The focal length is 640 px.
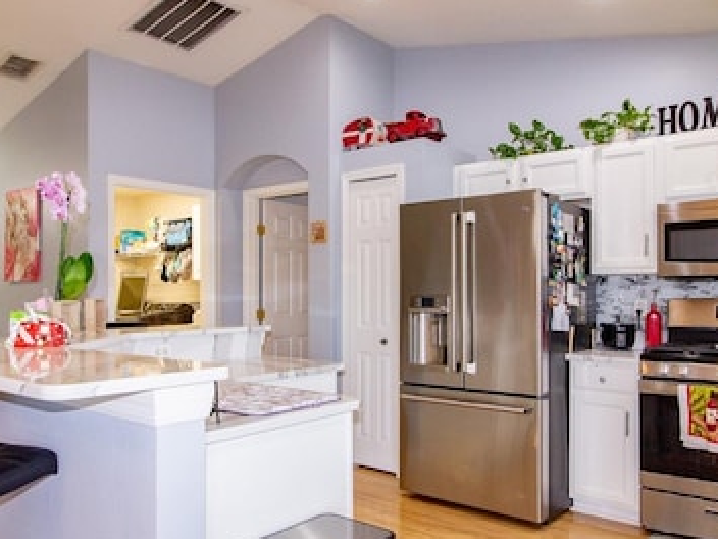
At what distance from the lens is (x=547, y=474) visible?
3370mm

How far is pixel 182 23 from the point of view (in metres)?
4.64

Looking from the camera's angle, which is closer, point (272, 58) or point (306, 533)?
point (306, 533)

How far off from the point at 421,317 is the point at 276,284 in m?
2.10

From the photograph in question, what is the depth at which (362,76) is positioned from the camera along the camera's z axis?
487 centimetres

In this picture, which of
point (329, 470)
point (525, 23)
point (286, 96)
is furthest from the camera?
point (286, 96)

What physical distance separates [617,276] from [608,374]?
0.74 meters

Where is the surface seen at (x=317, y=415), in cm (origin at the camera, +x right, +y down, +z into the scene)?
(-12, 42, 180)

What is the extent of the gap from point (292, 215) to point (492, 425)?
9.84 feet

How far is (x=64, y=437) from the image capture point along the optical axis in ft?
5.44

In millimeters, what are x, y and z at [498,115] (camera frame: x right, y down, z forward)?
(999, -1096, 4640)

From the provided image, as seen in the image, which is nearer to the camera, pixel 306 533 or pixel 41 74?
pixel 306 533

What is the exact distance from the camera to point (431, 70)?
16.4ft

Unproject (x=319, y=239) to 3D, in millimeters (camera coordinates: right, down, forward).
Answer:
(-291, -210, 4680)

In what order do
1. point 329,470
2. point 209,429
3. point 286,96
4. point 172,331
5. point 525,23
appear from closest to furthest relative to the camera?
1. point 209,429
2. point 329,470
3. point 172,331
4. point 525,23
5. point 286,96

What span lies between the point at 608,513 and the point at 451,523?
0.85 metres

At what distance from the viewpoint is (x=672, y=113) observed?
3.89 meters

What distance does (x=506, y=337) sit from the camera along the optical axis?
11.3 ft

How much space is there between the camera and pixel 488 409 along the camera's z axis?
138 inches

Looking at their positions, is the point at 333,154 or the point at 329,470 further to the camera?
the point at 333,154

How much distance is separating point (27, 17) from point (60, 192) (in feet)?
7.62

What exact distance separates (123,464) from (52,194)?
1.61m

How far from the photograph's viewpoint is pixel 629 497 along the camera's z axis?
330cm
